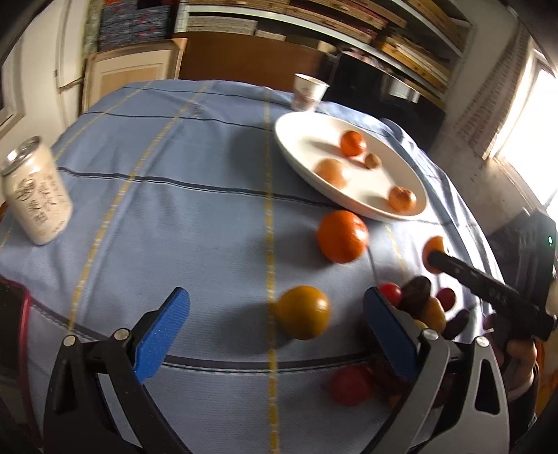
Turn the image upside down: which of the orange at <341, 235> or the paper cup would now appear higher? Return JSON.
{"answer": "the orange"}
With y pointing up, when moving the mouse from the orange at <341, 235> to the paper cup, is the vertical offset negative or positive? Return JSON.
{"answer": "positive"}
